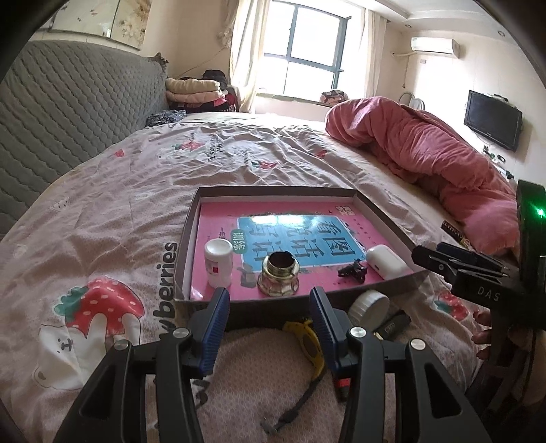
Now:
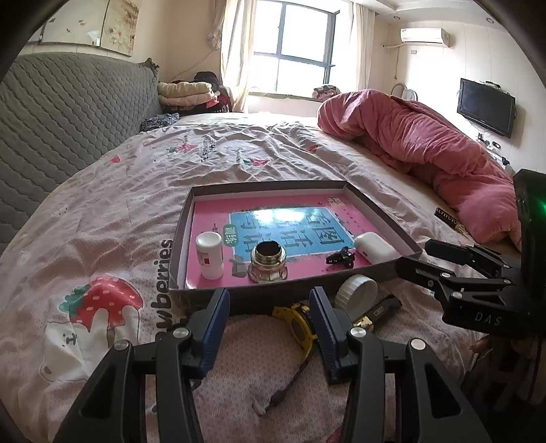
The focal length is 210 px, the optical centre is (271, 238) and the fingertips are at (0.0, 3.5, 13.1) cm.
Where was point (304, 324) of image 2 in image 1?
[316, 340]
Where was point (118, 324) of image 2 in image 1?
[117, 332]
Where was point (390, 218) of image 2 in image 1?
[400, 230]
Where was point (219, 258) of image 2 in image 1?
[228, 267]
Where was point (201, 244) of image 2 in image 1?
[211, 253]
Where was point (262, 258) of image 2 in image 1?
[275, 269]
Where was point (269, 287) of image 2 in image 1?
[281, 301]
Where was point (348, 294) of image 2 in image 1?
[362, 311]
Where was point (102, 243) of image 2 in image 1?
[102, 242]
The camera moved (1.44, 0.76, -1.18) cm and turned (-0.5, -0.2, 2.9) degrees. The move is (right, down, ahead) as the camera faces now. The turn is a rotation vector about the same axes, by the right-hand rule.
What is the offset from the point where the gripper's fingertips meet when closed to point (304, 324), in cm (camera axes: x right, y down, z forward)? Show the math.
Same point in image 1: (316, 340)
Lens distortion: too large to triangulate
Depth by eye ≈ 16.4 cm
Right of the camera ≈ 2.7 cm
Down from the camera ≈ 7.2 cm
Offset = (right, down, depth) − fingertips = (2.7, 7.2, 16.4) − (0.0, 3.5, 13.1) = (2.7, 3.7, 3.3) cm
Is that point where the fingertips would close? no
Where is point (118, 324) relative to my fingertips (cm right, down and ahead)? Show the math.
Same point in image 1: (117, 332)
Lens distortion: too large to triangulate
Depth by eye ≈ 15.1 cm
Right of the camera ≈ -14.9 cm
Down from the camera ≈ 8.3 cm
Offset = (right, down, depth) − fingertips = (-14.9, 8.3, 15.1) − (0.0, 3.5, 13.1) = (-14.9, 4.8, 2.0) cm
Is that point where the fingertips would close? no
